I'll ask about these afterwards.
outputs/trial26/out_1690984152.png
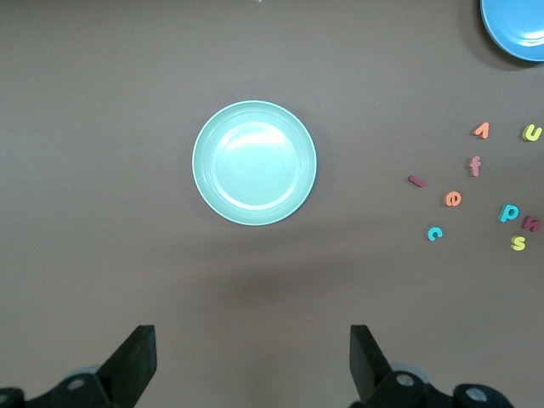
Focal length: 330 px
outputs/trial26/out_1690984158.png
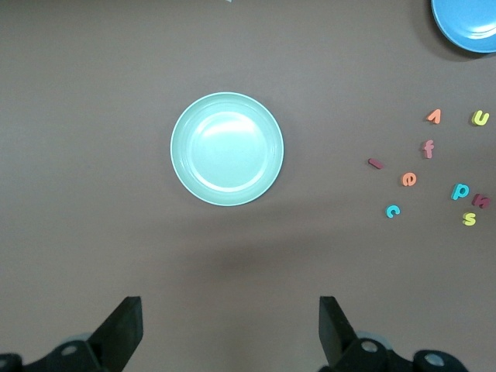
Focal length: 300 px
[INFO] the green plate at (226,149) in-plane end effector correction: 0.033 m to the left, then 0.100 m up
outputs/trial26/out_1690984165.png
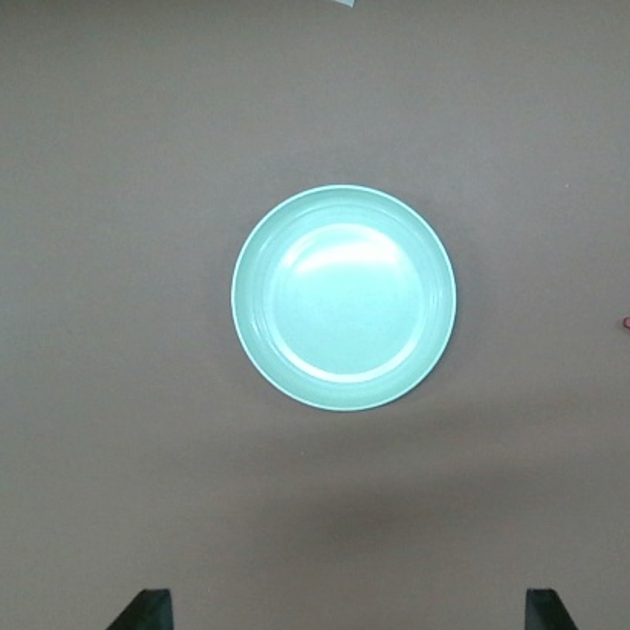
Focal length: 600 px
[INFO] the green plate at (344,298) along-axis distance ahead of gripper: 0.391 m
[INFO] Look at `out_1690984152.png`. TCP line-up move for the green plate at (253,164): 0.025 m to the left, then 0.100 m up
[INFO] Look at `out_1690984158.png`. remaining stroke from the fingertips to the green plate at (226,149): 0.389 m
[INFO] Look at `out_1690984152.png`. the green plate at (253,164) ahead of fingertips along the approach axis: 0.389 m
